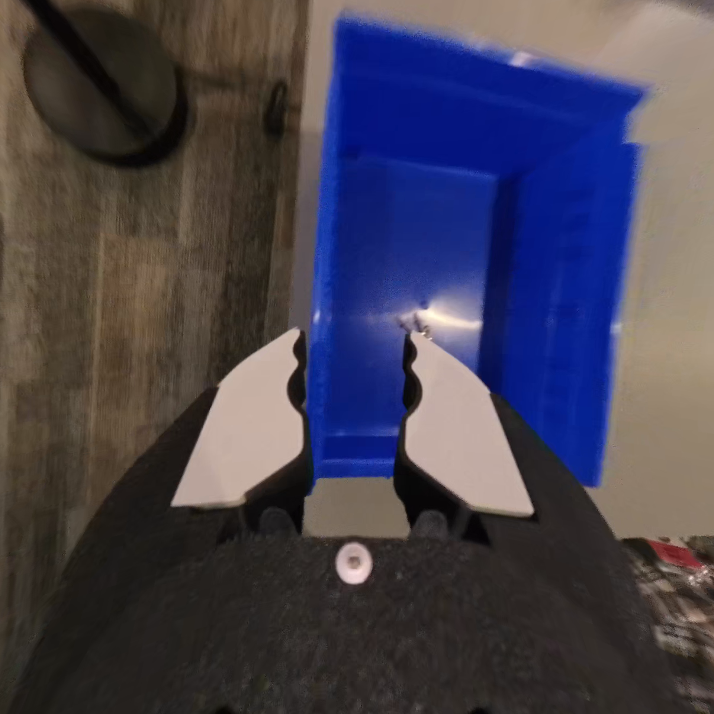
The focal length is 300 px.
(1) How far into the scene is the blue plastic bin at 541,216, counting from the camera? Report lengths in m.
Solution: Around 0.274 m
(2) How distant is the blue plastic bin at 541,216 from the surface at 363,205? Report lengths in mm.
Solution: Around 163 mm
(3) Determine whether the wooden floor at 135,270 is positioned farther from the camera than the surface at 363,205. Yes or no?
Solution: Yes
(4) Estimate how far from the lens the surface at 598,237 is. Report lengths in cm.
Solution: Around 22.4 cm
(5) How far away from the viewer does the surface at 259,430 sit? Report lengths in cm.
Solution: Around 7.8 cm
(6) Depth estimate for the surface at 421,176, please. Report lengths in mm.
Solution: Around 280 mm
